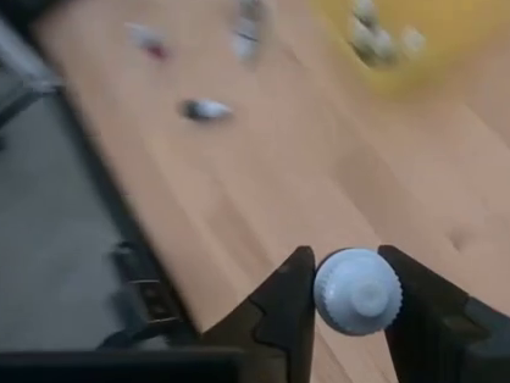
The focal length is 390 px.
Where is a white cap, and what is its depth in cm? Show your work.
Location: (356, 293)
Opposite edges: (358, 248), (358, 336)
Span in the image = 336 − 248 = 88 px
Real span ≈ 1.8 cm
Distance from the camera = focal length × real span ÷ span in the image = 390 × 1.8 ÷ 88 = 8.0 cm
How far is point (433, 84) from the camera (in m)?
0.39
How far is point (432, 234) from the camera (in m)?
0.35
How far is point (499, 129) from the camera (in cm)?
36.2
